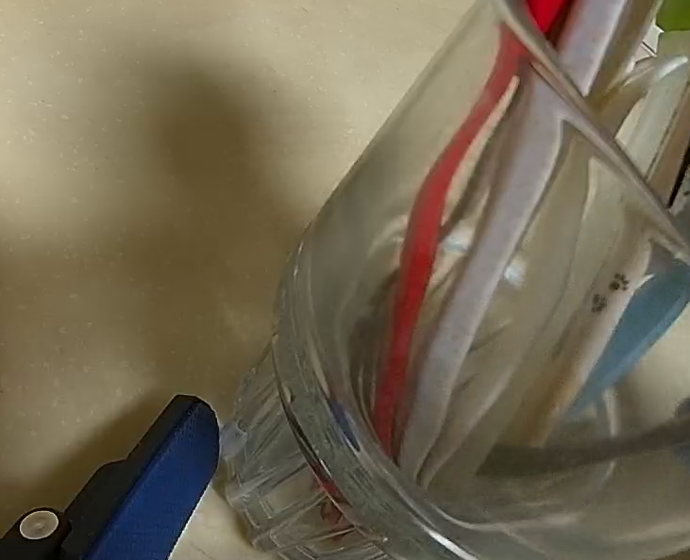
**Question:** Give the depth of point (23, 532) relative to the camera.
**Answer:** 2.9 inches

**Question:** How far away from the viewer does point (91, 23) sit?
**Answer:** 7.0 inches

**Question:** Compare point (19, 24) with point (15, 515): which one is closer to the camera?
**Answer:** Point (15, 515)

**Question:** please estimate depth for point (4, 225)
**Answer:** 5.0 inches

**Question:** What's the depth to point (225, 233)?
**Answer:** 6.4 inches

